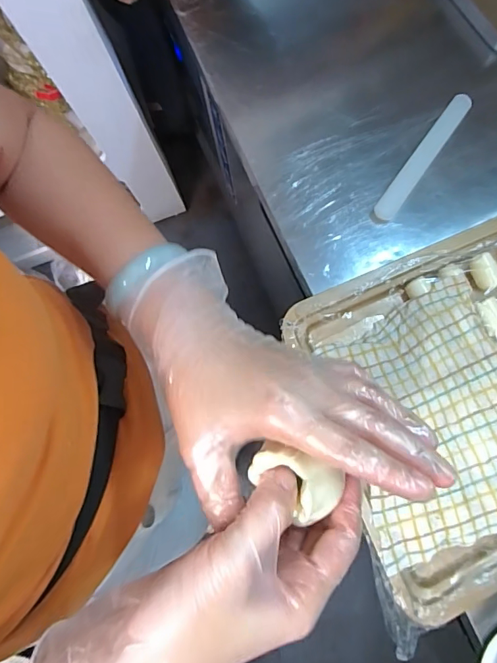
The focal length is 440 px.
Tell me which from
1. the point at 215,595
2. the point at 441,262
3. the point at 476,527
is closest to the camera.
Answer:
the point at 215,595

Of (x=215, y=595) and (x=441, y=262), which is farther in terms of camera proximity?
(x=441, y=262)

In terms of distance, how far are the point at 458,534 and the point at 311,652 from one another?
1104mm

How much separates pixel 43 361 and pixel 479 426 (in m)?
0.42

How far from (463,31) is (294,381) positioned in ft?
2.29

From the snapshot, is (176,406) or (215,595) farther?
(176,406)

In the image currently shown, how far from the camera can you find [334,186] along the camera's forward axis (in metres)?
0.56

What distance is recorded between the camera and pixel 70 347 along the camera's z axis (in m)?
0.30

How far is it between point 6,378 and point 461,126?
1.992ft

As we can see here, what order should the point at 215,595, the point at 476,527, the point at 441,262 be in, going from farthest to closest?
1. the point at 441,262
2. the point at 476,527
3. the point at 215,595

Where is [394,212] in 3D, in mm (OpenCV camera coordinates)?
(192, -158, 545)

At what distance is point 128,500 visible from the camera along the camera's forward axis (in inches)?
14.73

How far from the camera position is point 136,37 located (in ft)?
3.18

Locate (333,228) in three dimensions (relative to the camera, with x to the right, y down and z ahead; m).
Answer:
(0.112, -0.138, 0.553)

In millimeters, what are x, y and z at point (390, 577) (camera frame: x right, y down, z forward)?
(141, 229, 461)

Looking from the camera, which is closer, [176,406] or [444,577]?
[176,406]

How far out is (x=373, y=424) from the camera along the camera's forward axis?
228 mm

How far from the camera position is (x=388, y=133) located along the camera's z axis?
563 millimetres

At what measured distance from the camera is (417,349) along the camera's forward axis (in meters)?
0.49

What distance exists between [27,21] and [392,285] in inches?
26.43

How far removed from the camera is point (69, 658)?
226 millimetres

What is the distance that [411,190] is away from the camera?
0.55 meters
